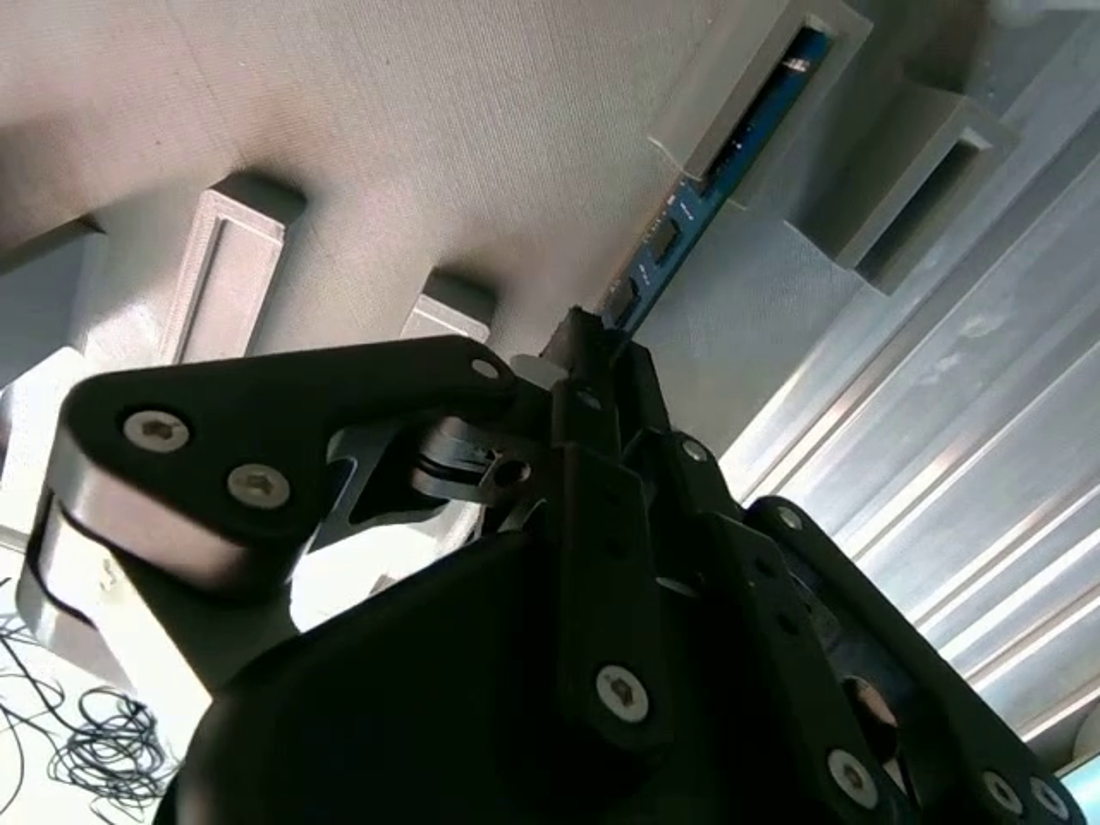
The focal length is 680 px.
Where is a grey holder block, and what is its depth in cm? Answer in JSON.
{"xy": [934, 150], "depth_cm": 12.1}
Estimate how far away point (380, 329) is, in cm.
16.3
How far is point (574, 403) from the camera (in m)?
0.115
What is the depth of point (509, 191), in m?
0.147
